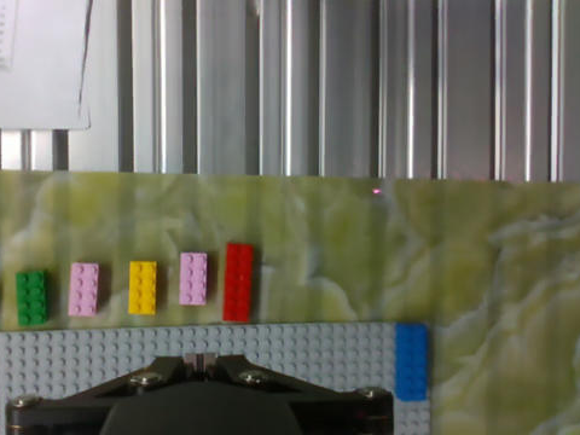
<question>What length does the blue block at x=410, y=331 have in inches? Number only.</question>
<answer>1.7</answer>
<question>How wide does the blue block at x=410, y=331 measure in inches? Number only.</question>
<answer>0.7</answer>
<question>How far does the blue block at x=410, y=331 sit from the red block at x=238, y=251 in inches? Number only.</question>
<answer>4.3</answer>
